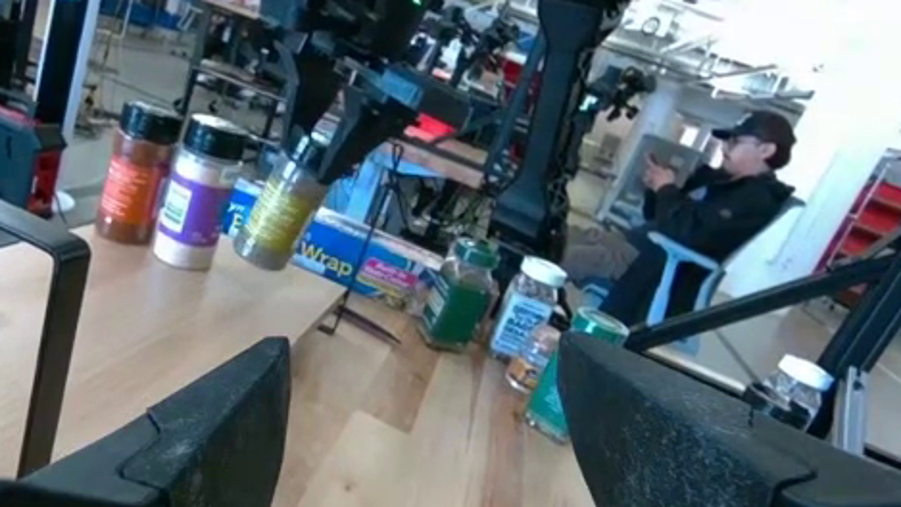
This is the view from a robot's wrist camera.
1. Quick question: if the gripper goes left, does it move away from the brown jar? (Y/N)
N
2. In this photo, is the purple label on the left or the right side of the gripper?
left
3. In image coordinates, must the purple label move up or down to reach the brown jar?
up
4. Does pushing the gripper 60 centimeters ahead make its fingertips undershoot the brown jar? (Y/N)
N
